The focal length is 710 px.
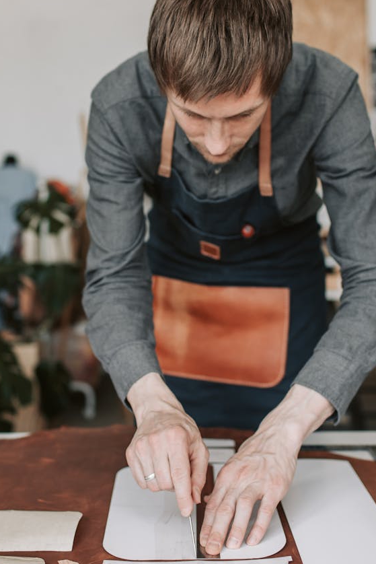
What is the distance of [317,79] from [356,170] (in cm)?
18

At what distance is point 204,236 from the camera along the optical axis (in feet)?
4.47

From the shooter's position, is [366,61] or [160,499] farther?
[366,61]

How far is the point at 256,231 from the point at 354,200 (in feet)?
0.79

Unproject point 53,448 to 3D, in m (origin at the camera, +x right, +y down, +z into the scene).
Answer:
(-0.23, 0.29, 1.25)

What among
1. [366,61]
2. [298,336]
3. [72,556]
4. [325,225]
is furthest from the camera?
[366,61]

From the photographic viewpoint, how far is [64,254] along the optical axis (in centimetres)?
421

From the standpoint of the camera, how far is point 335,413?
1077 mm

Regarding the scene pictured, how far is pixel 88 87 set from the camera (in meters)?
5.24

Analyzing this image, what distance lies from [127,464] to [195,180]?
51 cm

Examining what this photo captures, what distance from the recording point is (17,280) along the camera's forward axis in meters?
2.94

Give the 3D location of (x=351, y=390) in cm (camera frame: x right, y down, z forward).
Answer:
(25, 17, 107)

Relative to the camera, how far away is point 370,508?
1013mm

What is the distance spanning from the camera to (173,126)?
124 centimetres

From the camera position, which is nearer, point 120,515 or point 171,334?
point 120,515

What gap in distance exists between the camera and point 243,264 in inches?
55.8

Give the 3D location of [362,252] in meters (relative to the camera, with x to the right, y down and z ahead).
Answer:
(0.29, -0.05, 1.16)

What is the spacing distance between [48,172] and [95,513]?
4.44 m

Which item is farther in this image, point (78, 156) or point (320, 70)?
point (78, 156)

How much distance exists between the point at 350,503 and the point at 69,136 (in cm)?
453

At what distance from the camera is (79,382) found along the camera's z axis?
3893 millimetres

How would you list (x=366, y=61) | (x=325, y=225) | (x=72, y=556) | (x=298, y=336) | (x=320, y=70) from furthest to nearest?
1. (x=366, y=61)
2. (x=325, y=225)
3. (x=298, y=336)
4. (x=320, y=70)
5. (x=72, y=556)

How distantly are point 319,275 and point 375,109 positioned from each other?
3.89m
